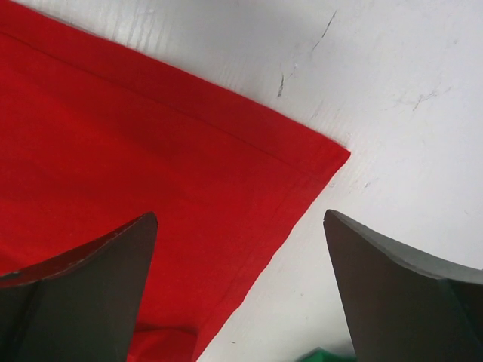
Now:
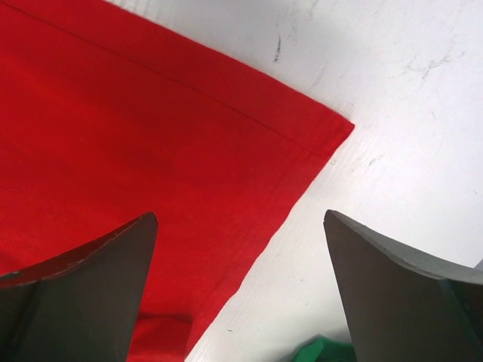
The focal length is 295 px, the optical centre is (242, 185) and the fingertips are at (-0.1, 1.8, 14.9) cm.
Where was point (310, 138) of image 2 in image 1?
[310, 164]
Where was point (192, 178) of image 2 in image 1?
[201, 200]
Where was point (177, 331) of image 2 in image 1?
[183, 343]
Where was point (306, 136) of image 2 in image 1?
[306, 162]
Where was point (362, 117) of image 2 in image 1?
[358, 145]
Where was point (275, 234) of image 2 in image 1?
[278, 251]
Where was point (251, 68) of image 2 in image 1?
[255, 102]
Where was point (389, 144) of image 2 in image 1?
[383, 168]
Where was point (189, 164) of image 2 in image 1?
[198, 187]
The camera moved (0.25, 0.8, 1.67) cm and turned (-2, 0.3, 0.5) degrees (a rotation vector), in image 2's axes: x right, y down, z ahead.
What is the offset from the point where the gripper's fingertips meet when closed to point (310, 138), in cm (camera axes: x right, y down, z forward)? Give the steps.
Same point in image 1: (310, 164)
Lens distortion: small
Without the rotation = (310, 164) rotated by (2, -0.3, -0.5) degrees = (308, 153)
Shift in y = 153 - 138 = 15 px
Pixels from centre = 153 - 185 = -32 px
Depth = (focal length * move down - pixels from centre * move ahead) / shift = (295 * 0.8 - (-32) * 1.67) / 15 = (236 - (-53.44)) / 15 = 289.44 / 15 = 19.3 cm
Right of the camera = (x - centre x) * depth / focal length = (310 - 242) * 19.3 / 295 = 4.4 cm
Down from the camera = (y - centre y) * depth / focal length = (138 - 185) * 19.3 / 295 = -3.1 cm
From the fingertips = (right, down, depth) - fingertips = (4.4, -3.1, 19.3) - (-0.1, 1.8, 14.9) = (4.5, -4.9, 4.4) cm
Would the fingertips close on that exact spot? no
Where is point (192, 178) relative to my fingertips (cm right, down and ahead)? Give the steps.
Same point in image 1: (201, 200)
Lens distortion: small
Without the rotation = (201, 200) rotated by (2, -0.3, -0.5) degrees = (200, 190)
Shift in y = 190 - 178 = 12 px
Pixels from centre = 190 - 185 = 5 px
Depth = (focal length * move down - pixels from centre * move ahead) / shift = (295 * 0.8 - 5 * 1.67) / 12 = (236 - 8.35) / 12 = 227.65 / 12 = 19.0 cm
Right of the camera = (x - centre x) * depth / focal length = (192 - 242) * 19.0 / 295 = -3.2 cm
Down from the camera = (y - centre y) * depth / focal length = (178 - 185) * 19.0 / 295 = -0.5 cm
From the fingertips = (right, down, depth) - fingertips = (-3.2, -0.5, 19.0) - (-0.1, 1.8, 14.9) = (-3.1, -2.3, 4.1) cm
Would the fingertips close on that exact spot? no
